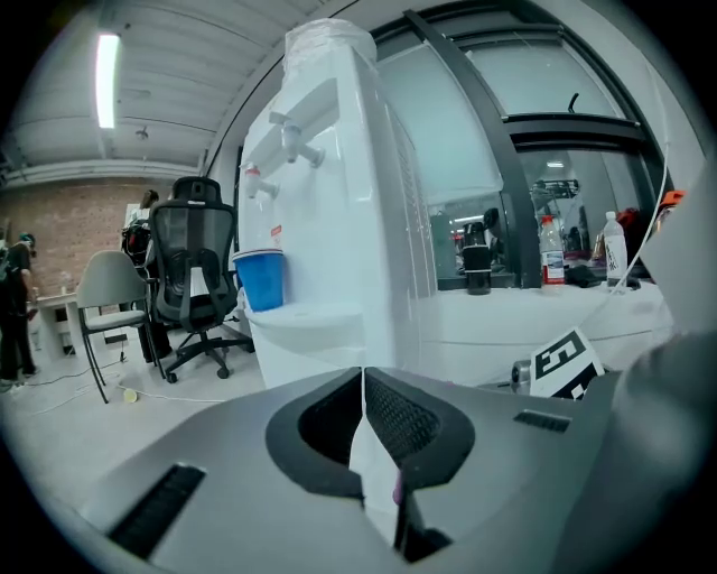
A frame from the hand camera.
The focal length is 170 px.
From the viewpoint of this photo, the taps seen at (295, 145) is 15.6 centimeters away.
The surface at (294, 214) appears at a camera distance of 23.0 centimeters.
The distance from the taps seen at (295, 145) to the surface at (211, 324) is 107.5 centimeters.
